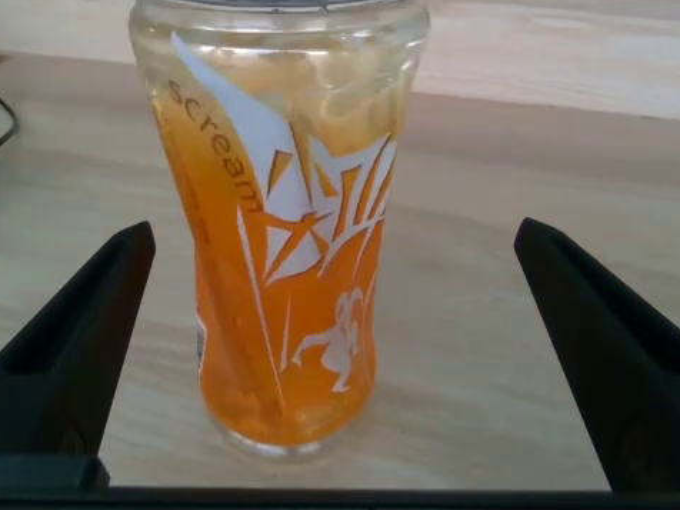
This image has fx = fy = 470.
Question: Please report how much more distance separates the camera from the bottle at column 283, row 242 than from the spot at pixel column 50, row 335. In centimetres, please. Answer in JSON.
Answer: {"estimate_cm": 3.0}

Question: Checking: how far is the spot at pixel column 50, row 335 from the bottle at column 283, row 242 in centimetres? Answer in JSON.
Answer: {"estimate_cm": 5.2}

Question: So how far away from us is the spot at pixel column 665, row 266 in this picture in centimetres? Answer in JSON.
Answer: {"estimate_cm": 29.1}

